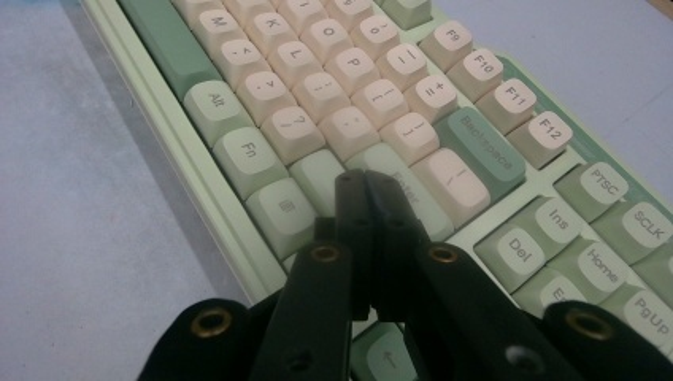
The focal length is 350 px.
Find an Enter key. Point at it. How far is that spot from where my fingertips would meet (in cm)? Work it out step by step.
Where the fingertips would meet: pixel (363, 210), depth ≈ 11.2 cm
Enter key: pixel (400, 178), depth ≈ 11.8 cm
Forward = object depth - fingertip depth = 11.8 - 11.2 = 0.6 cm
Right of the fingertips ≈ 1.3 cm
Down from the fingertips ≈ -1.1 cm
Distance = √(forward² + right² + down²) = √(0.6² + 1.3² + (-1.1)²) = 1.8 cm
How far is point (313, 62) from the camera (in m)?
0.136
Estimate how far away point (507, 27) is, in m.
0.230
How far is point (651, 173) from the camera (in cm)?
19.2
